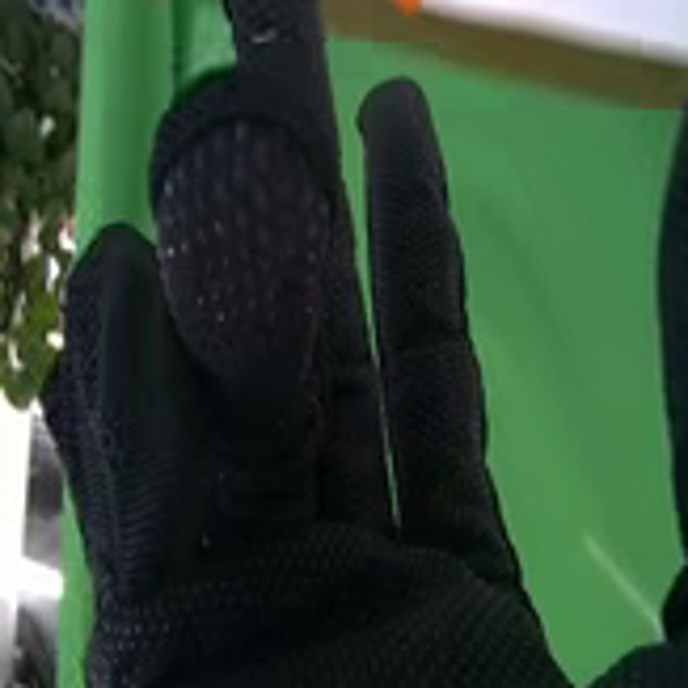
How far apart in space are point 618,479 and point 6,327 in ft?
8.775

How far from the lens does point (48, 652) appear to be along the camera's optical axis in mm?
2986

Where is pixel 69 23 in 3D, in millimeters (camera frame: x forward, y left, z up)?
(2259, 1386, 910)

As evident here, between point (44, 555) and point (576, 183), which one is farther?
point (44, 555)

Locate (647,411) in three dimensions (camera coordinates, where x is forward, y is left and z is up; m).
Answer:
(1.068, -0.646, -0.080)

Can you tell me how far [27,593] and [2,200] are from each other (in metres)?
1.559

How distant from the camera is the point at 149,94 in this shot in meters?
1.122

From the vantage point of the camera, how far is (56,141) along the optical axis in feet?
7.585

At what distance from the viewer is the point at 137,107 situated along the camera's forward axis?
3.641ft

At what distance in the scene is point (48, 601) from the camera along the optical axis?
2.988m

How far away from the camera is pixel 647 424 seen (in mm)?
1069

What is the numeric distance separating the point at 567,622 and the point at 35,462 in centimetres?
310.2

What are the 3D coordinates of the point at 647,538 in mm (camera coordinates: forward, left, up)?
(1084, -652, -234)

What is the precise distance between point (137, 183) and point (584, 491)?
1.101m

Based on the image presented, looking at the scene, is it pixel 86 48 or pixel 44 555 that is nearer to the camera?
pixel 86 48

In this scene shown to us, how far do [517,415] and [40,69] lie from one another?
93.35 inches

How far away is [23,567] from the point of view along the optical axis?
2.961m

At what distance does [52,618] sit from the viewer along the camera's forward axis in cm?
299.0

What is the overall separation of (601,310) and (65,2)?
8.082 feet

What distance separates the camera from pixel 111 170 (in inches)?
43.14
